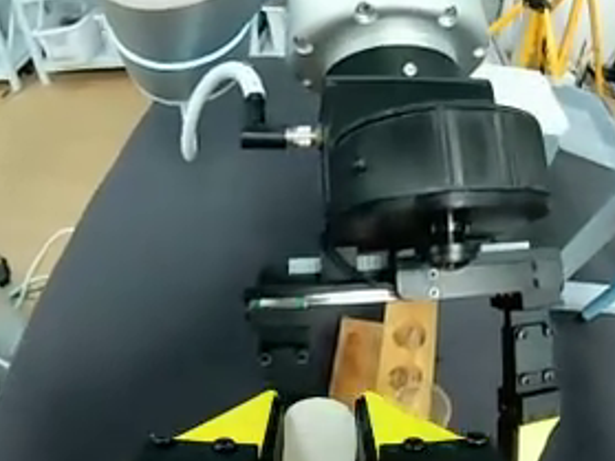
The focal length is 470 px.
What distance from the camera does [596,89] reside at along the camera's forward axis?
190.4 cm

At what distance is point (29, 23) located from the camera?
6.292 feet

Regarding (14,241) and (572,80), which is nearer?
(14,241)

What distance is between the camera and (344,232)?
0.491 ft

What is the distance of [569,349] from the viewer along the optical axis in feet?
1.185

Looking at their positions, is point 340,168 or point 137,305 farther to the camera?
point 137,305

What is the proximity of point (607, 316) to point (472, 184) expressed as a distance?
377 mm

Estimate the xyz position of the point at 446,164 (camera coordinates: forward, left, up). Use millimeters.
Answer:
(112, -35, 17)

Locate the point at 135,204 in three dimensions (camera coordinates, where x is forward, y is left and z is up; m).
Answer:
(0.494, 0.192, 0.029)

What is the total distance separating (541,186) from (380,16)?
95mm

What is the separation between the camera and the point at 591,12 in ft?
5.033

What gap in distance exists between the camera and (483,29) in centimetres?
17.9

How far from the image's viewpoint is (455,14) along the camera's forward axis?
0.167 metres

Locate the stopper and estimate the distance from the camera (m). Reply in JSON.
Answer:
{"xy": [318, 442], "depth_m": 0.126}

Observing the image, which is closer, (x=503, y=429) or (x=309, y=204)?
(x=503, y=429)

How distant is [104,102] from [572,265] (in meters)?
2.113

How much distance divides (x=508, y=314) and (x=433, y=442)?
0.330 ft

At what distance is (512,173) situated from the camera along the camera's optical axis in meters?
0.113
